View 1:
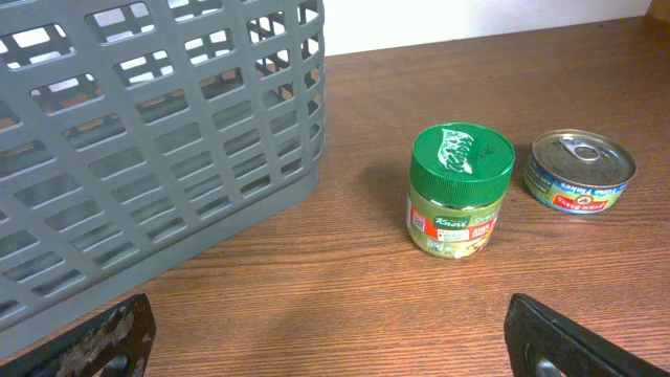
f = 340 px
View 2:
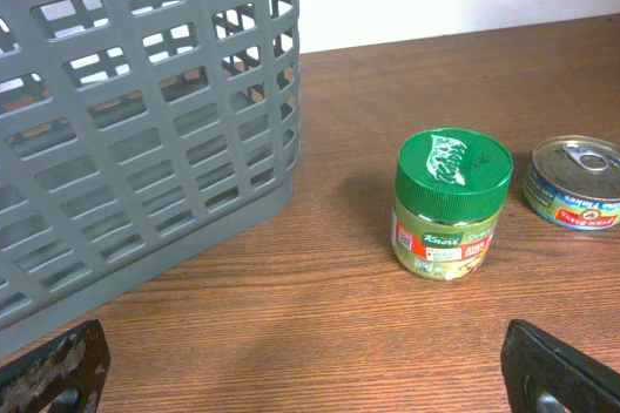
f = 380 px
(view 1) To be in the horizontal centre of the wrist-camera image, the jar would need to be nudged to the left.
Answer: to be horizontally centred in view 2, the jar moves left.
